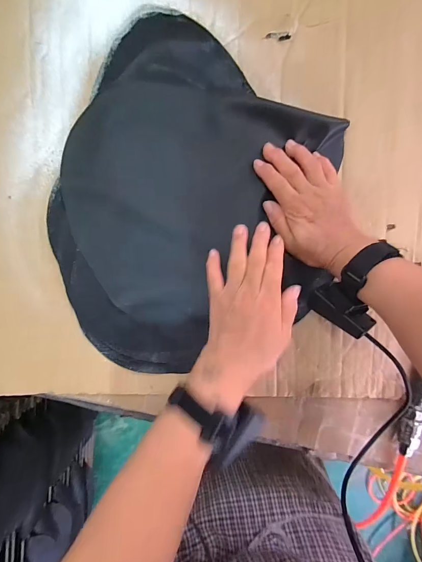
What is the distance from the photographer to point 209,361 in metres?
0.289

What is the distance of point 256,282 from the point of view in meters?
0.302

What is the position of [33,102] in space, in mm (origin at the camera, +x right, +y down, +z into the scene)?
(-226, -226, 368)

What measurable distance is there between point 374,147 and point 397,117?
0.131 ft

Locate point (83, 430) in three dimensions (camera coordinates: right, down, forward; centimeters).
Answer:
(-40.1, 47.2, 89.1)

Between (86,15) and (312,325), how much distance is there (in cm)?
48.7

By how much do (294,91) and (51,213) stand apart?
1.120 feet

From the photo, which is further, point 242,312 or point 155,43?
point 155,43

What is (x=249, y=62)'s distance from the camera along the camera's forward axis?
36.6cm

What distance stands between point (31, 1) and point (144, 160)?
0.254 m

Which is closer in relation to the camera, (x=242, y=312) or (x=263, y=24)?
(x=242, y=312)

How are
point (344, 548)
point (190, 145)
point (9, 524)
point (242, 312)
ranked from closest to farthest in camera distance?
point (242, 312) < point (190, 145) < point (344, 548) < point (9, 524)

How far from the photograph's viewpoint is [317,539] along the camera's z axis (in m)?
0.434

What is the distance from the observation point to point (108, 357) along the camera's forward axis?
381 mm

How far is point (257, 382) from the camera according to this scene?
0.383 meters

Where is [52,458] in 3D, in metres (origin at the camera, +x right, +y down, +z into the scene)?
(-0.398, 0.449, 0.710)

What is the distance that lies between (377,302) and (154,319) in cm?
25.0

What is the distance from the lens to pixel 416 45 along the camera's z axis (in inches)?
13.75

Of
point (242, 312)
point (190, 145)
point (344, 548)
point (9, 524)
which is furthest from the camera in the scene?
point (9, 524)

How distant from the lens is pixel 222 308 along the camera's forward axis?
0.309m

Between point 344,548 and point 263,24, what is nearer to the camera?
point 263,24

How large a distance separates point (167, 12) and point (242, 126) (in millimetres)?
173

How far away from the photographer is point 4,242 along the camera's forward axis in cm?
37.6
